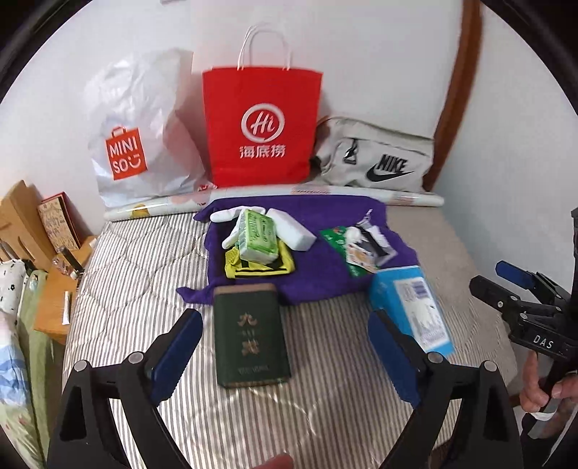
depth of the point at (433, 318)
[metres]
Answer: 0.258
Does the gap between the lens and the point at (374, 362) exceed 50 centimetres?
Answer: no
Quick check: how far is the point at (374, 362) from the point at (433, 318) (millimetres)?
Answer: 107
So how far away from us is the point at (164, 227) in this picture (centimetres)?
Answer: 40.2
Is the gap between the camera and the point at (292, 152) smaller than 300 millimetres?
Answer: no
